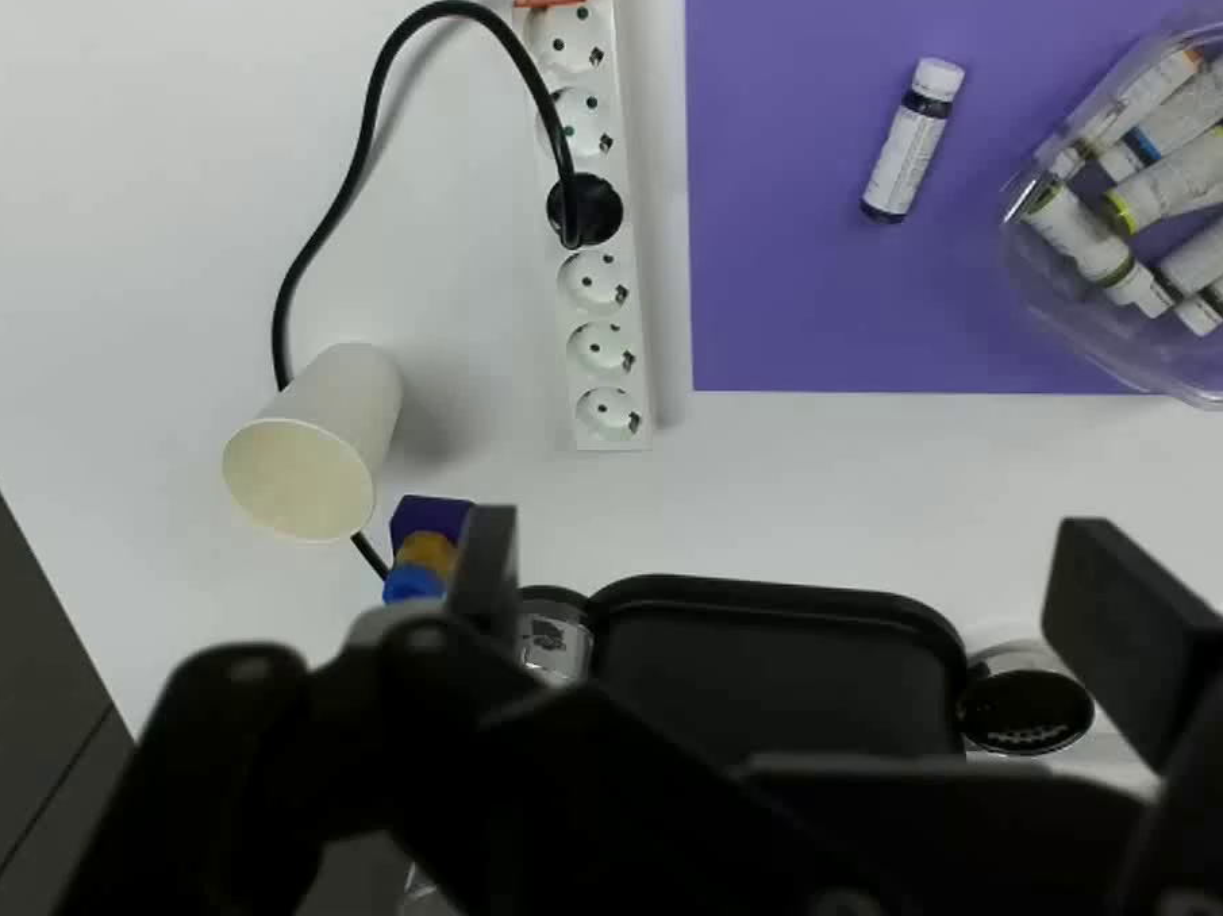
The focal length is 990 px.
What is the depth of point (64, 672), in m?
1.442
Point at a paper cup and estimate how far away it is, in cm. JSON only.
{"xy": [315, 445], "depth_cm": 54.2}
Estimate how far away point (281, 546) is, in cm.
73.1
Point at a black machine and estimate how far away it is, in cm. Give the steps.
Position in the image: (775, 661)
Edges: (591, 662), (964, 686)
Apparent span = √((964 - 591)² + (686 - 662)²) = 374 px
Actual span ≈ 26.0 cm
Distance = focal length · actual span / apparent span = 990 · 26.0 / 374 = 68.8 cm
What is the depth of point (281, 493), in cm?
56.3
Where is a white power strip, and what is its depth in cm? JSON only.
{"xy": [599, 308], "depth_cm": 54.8}
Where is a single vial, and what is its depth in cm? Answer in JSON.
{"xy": [907, 147], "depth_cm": 48.5}
